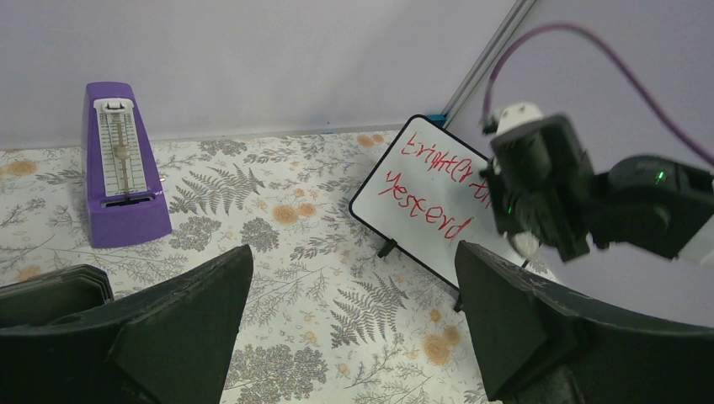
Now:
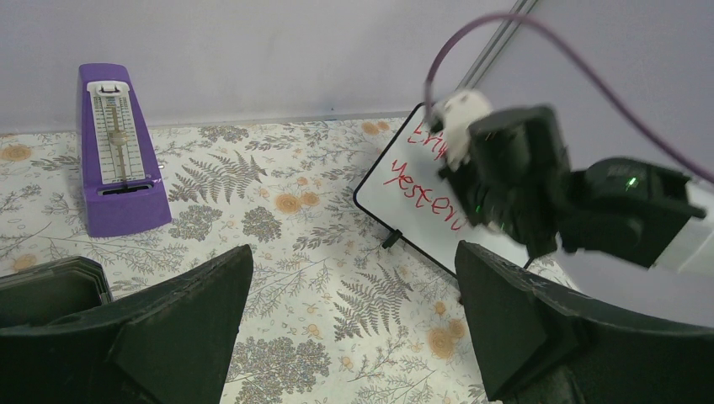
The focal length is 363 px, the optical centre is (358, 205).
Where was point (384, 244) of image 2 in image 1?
[379, 253]
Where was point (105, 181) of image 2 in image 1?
[108, 193]
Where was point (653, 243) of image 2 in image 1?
moved
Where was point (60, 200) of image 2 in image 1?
[63, 213]
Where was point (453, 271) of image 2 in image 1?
[450, 276]
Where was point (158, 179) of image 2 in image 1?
[159, 192]
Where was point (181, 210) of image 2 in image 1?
[181, 222]
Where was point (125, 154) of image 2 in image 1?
[128, 167]
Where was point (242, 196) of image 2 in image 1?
[241, 208]
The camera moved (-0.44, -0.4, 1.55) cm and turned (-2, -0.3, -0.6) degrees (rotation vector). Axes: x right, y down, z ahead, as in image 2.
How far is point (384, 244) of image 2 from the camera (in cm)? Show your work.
Same point in image 1: (379, 253)
Lens distortion: small
Without the rotation = (379, 253) rotated by (2, 0.3, 0.6) degrees = (380, 240)
Shift in x = 380 − 384 = -4 px, too small to triangulate
Depth ≈ 58.7 cm
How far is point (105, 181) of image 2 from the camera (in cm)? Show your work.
Same point in image 1: (108, 193)
Lens distortion: small
Without the rotation = (108, 193) rotated by (2, 0.3, 0.6) degrees = (111, 178)
Shift in x = 111 − 105 = 6 px, too small to triangulate
Depth ≈ 39.7 cm
